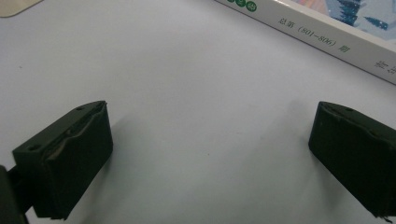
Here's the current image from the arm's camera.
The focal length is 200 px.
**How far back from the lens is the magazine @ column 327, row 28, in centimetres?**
10.6

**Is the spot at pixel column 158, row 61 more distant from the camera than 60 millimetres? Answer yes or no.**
Yes

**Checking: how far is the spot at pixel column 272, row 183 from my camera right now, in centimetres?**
8.9

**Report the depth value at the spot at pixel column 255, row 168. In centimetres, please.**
9.1

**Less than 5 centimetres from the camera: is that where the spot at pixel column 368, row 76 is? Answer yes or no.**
No

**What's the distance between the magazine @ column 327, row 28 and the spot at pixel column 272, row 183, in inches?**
3.4

